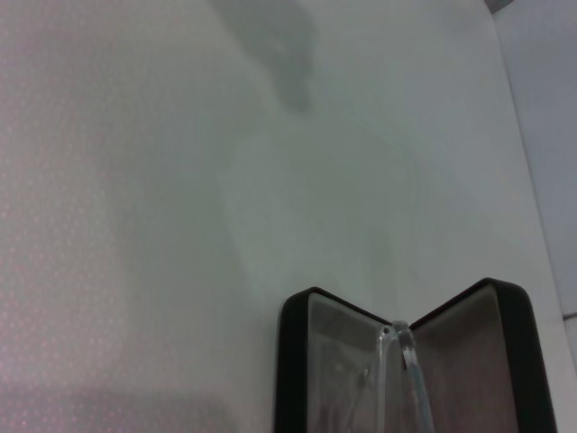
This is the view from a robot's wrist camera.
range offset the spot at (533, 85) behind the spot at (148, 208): 13 in
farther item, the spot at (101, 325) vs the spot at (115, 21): the spot at (115, 21)
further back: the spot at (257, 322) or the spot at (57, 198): the spot at (257, 322)
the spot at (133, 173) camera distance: 8 in
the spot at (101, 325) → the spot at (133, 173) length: 2 in
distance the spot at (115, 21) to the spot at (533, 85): 17 in
